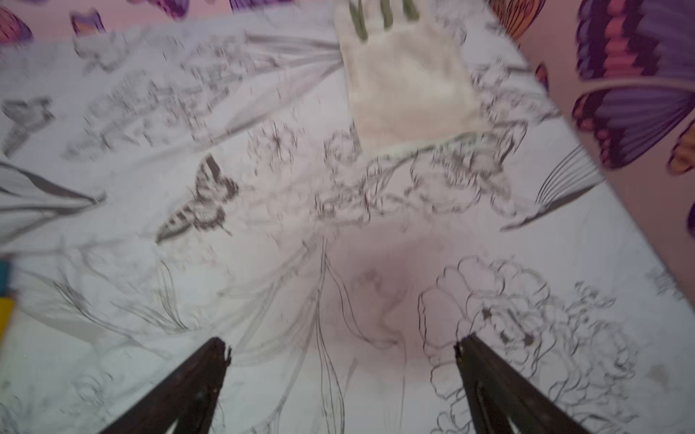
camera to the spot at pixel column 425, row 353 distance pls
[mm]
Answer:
182 millimetres
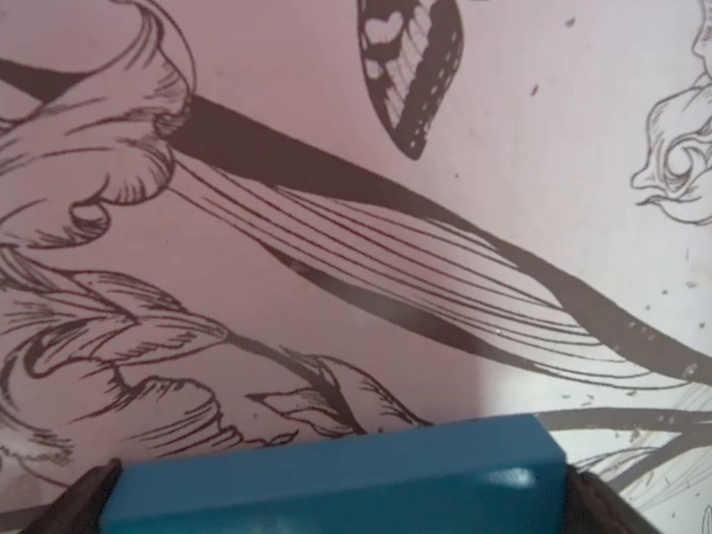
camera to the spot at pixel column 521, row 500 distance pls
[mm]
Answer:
98 millimetres
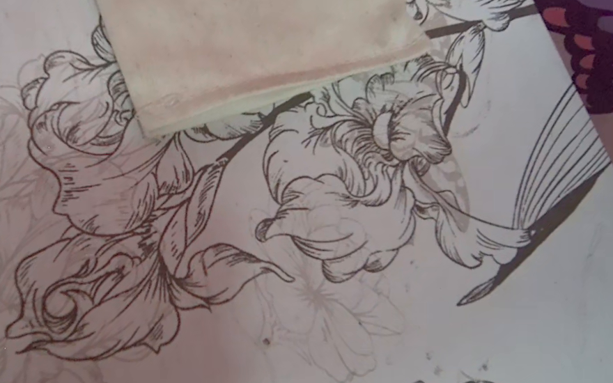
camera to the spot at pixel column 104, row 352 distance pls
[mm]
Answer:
138 millimetres
